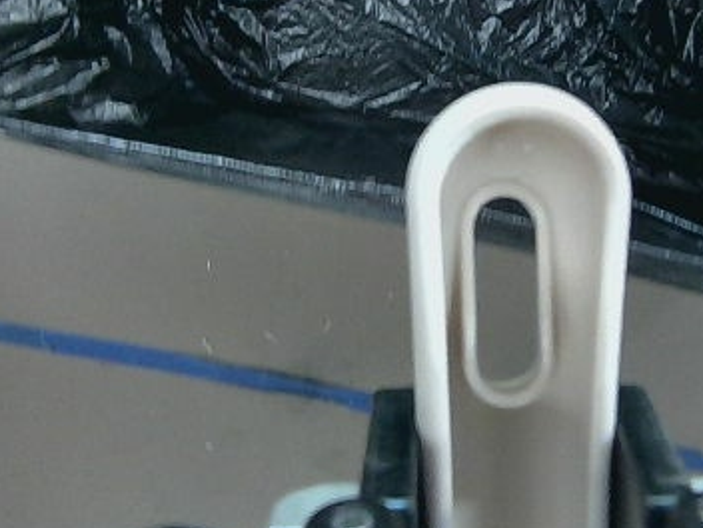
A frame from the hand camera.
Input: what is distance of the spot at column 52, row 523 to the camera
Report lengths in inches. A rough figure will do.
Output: 18 inches
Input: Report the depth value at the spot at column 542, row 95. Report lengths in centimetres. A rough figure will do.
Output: 13 centimetres
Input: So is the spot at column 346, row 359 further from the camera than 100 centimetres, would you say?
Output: nope
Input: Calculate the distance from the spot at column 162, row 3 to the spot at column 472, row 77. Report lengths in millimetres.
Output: 114 millimetres
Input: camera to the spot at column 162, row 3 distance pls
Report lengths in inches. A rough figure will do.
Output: 13 inches
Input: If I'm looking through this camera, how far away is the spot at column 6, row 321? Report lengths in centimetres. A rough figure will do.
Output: 42 centimetres
